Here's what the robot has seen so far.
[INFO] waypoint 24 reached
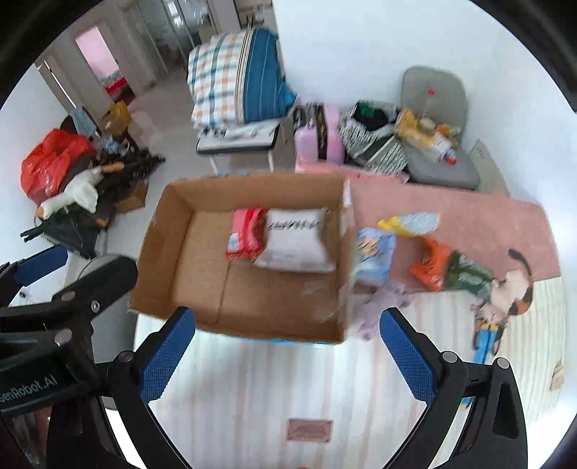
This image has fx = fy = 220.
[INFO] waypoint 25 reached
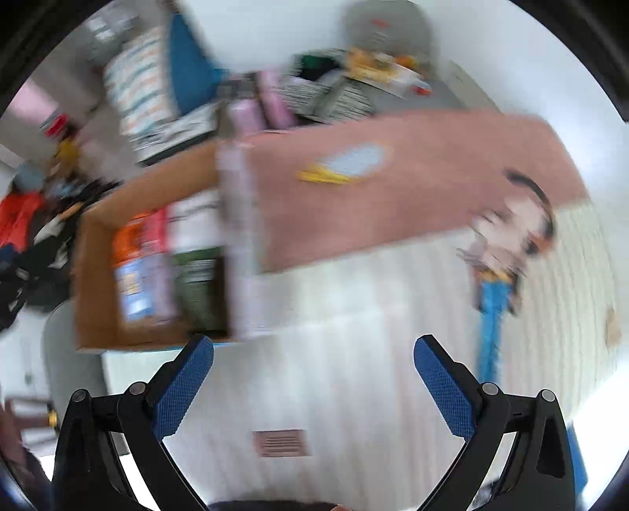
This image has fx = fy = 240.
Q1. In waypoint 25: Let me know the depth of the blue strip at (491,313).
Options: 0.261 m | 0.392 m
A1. 0.261 m

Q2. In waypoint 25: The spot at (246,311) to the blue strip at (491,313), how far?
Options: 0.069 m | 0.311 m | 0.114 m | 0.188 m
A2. 0.311 m

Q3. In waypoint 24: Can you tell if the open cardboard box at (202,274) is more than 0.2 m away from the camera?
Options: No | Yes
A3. Yes

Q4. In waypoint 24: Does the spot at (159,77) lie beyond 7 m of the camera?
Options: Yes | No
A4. No

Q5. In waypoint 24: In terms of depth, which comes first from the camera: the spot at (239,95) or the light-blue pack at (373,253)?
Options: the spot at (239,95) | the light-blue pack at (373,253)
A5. the light-blue pack at (373,253)

